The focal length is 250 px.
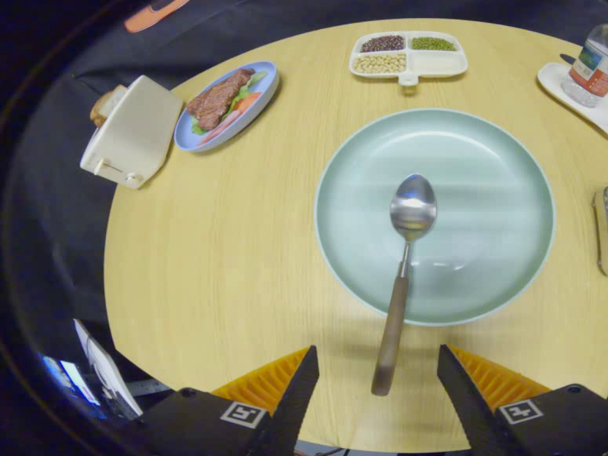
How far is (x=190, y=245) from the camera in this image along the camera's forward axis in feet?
1.044

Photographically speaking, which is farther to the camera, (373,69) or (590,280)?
(373,69)

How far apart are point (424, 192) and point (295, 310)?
0.547 feet

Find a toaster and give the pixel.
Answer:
(130, 131)

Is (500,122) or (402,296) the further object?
(500,122)

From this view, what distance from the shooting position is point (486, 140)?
0.174 metres

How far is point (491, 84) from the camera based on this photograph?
0.654 feet

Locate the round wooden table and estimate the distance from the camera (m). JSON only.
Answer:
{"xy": [227, 268], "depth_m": 0.278}

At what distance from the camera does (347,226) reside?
21.4cm

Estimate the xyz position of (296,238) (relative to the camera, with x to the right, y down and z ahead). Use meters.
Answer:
(-0.008, 0.012, 0.246)

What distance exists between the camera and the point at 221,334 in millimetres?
262

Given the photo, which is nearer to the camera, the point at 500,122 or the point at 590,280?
the point at 590,280

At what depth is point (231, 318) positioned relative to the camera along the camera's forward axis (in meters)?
0.260

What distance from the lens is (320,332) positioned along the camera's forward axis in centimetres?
21.0

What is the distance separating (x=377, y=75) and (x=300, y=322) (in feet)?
1.073

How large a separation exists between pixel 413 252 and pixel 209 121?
0.355m

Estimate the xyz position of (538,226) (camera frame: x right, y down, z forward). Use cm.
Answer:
(18.4, -0.5, 13.8)

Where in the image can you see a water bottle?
[600,60]

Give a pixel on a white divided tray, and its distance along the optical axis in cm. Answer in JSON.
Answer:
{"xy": [440, 64], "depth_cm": 22.3}

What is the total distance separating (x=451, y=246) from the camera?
0.577 feet

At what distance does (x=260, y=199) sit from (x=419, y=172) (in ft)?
0.555

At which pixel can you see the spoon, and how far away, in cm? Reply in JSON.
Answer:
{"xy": [401, 276], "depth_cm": 17.2}

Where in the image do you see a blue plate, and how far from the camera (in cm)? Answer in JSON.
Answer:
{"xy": [267, 87], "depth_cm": 29.1}
